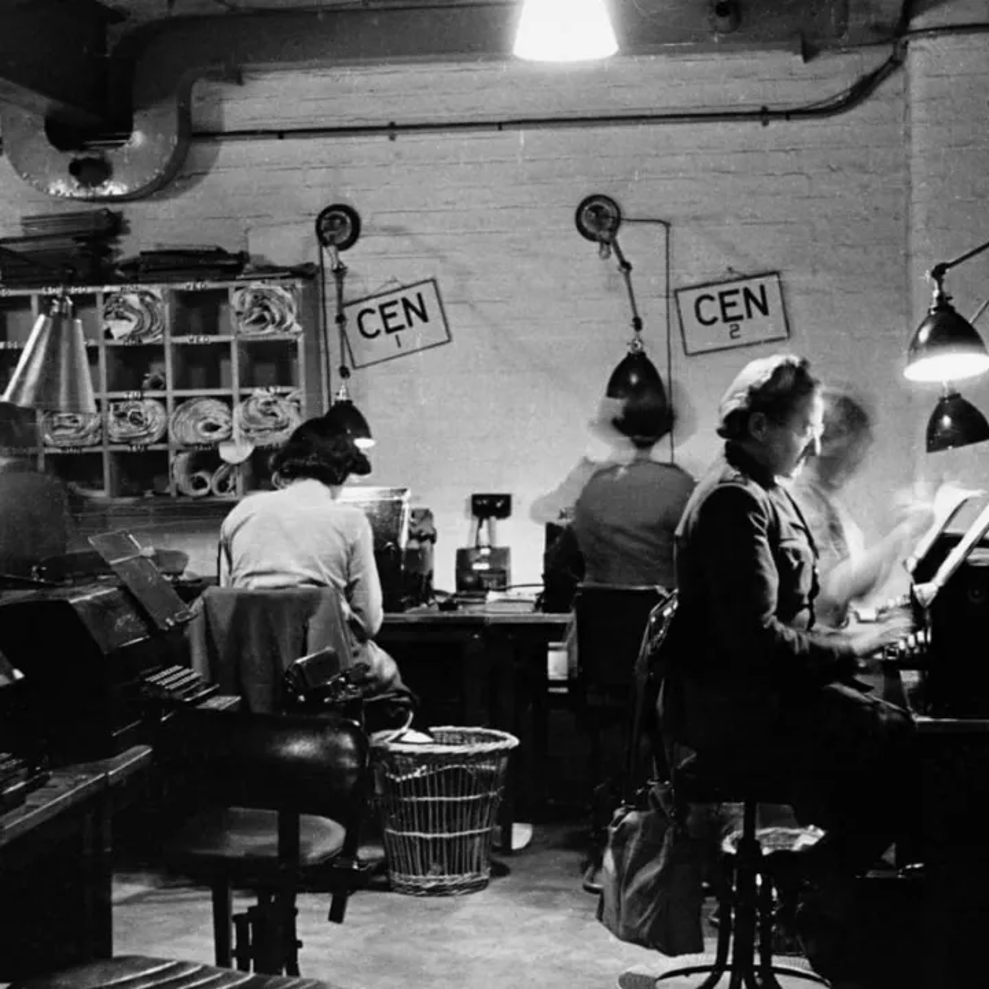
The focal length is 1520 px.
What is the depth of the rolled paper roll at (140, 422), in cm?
734.4
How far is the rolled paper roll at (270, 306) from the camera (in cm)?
723.4
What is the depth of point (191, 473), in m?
7.332
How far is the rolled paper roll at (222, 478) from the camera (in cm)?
732.4
